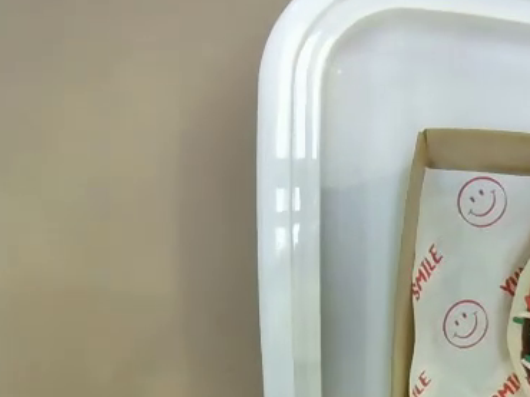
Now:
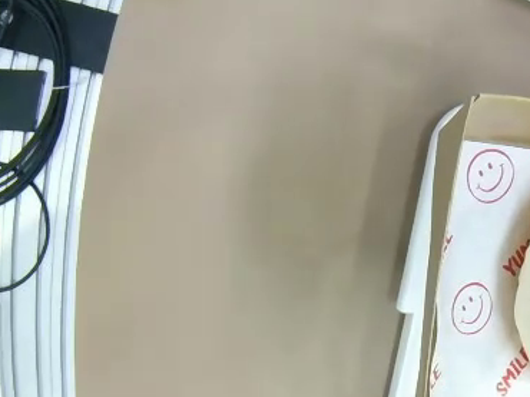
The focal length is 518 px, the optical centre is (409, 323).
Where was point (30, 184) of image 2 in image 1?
out of view
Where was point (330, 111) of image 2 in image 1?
[68, 87]
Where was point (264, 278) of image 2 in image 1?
out of view
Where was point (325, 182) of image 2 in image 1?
[84, 232]
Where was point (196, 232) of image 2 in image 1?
out of view
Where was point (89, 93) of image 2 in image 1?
out of view
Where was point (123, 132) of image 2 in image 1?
out of view
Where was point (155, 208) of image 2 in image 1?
out of view
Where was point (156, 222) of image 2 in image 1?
out of view
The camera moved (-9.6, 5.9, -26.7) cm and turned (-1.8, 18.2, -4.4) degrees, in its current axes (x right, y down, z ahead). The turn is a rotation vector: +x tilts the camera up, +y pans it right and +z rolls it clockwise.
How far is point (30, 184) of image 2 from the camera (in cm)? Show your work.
Match in image 1: out of view, so can't triangulate
Estimated depth ≈ 39.1 cm
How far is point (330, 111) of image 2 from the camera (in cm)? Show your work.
Match in image 1: (68, 87)
Lens distortion: too large to triangulate
Estimated depth ≈ 36.5 cm
